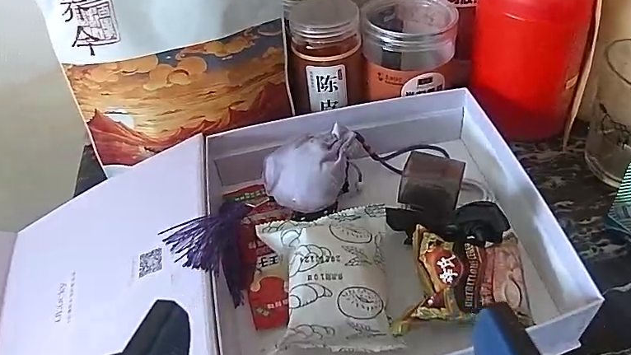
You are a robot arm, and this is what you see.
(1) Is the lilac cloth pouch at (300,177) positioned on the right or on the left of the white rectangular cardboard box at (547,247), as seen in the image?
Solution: left
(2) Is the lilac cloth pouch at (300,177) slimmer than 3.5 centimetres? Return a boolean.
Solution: false
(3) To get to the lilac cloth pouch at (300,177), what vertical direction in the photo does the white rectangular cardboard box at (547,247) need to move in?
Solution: up
